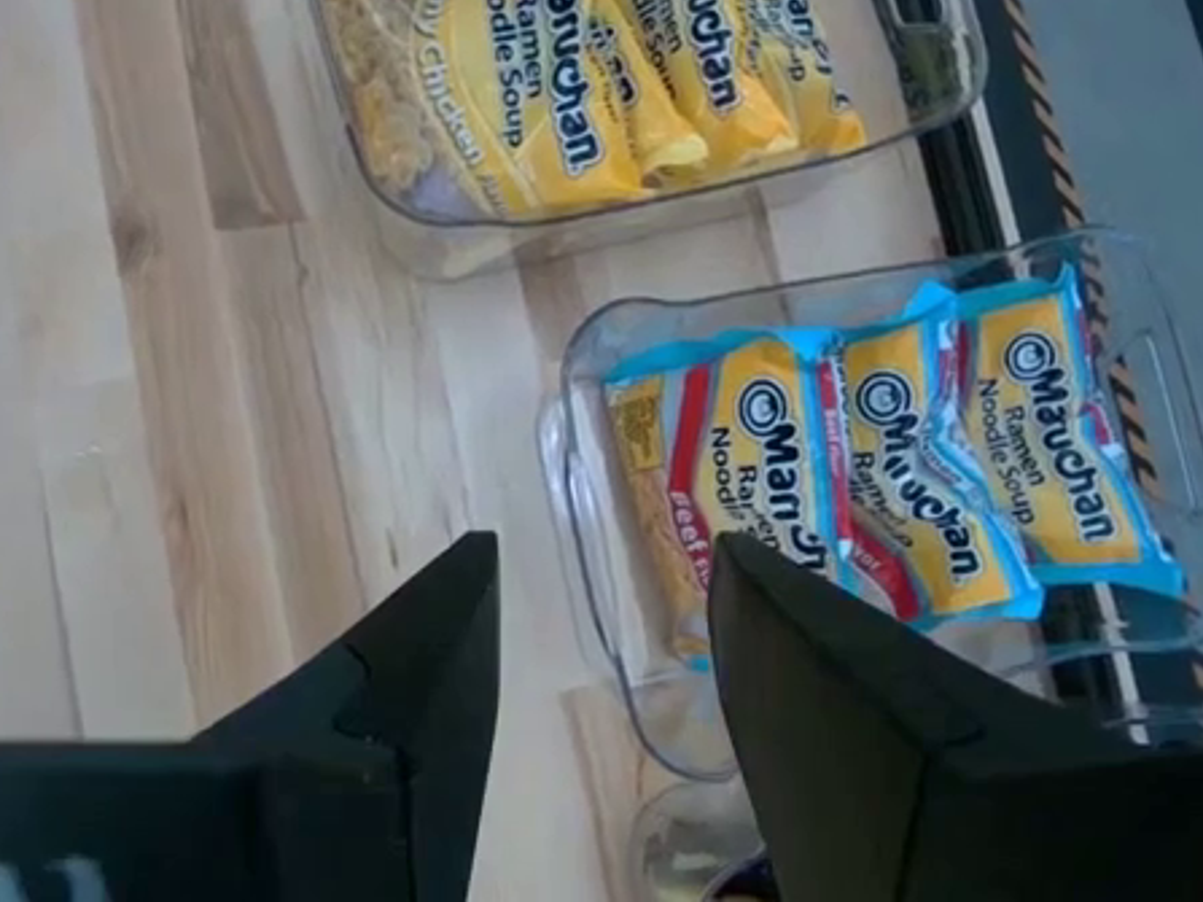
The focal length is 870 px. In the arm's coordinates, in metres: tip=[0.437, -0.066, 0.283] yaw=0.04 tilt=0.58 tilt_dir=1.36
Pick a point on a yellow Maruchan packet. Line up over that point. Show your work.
Yellow Maruchan packet: pixel (792, 52)
Spot straight below the gripper: (444, 589)
Gap right in the picture: about 0.130 m
Gap up in the picture: about 0.213 m
Picture right, in the arm's axes = (cos(yaw), sin(yaw)) = (cos(0.04), sin(0.04)) = (0.999, 0.040)
Picture up, in the arm's axes = (-sin(yaw), cos(yaw)) = (-0.040, 0.999)
Move = gap right * picture right + gap up * picture up = 0.130 * (0.999, 0.040) + 0.213 * (-0.040, 0.999) = (0.121, 0.218) m
New position = tip + move = (0.437, -0.066) + (0.121, 0.218) = (0.558, 0.152) m
Length of the move = sqrt(0.121^2 + 0.218^2) = 0.249 m
Lined up to begin with (within 0.02 m)? 0.249 >= 0.02, so no
